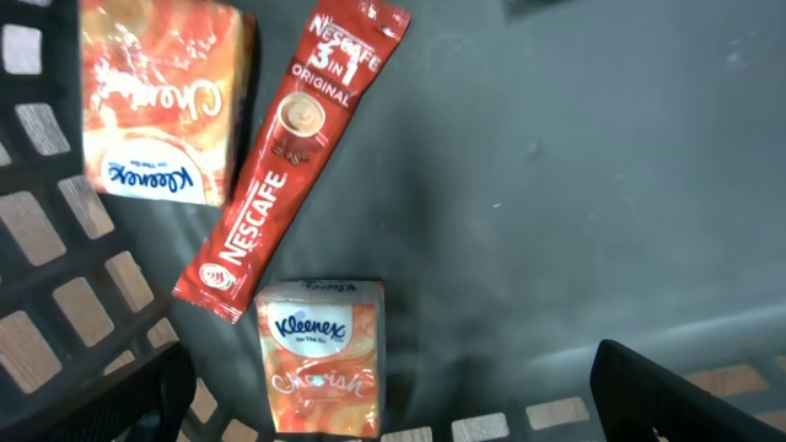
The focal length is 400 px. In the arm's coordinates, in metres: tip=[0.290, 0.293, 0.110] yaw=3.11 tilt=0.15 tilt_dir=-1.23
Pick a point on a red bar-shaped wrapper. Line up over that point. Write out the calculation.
Red bar-shaped wrapper: at (356, 28)
Spot straight below the gripper: (402, 234)
Offset right in the picture ~ -0.019 m
Offset up in the picture ~ 0.084 m
Picture right, in the arm's axes = (cos(yaw), sin(yaw)) = (cos(3.11), sin(3.11)) = (-1.000, 0.032)
Picture up, in the arm's axes = (-sin(yaw), cos(yaw)) = (-0.032, -1.000)
Move = offset right * picture right + offset up * picture up = -0.019 * (-1.000, 0.032) + 0.084 * (-0.032, -1.000) = (0.016, -0.085) m
Goal = tip + move = (0.290, 0.293) + (0.016, -0.085) = (0.306, 0.208) m
Length of the move = sqrt(0.016**2 + (-0.085)**2) = 0.086 m
Already lined up (within 0.02 m)? 0.086 >= 0.02, so no
